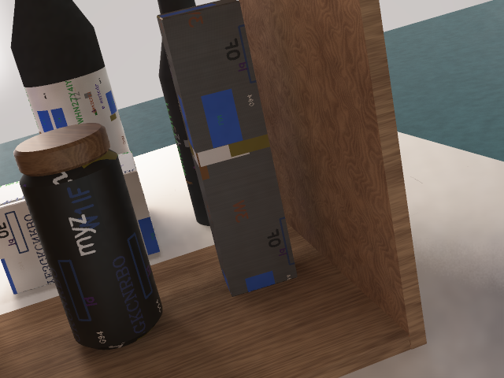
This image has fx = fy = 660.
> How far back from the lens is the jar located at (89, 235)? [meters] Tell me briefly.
That's 0.384m.
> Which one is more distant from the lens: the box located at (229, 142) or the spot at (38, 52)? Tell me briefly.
The spot at (38, 52) is further away.
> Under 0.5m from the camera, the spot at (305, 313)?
yes
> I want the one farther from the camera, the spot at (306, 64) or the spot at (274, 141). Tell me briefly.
The spot at (274, 141) is the farther one.
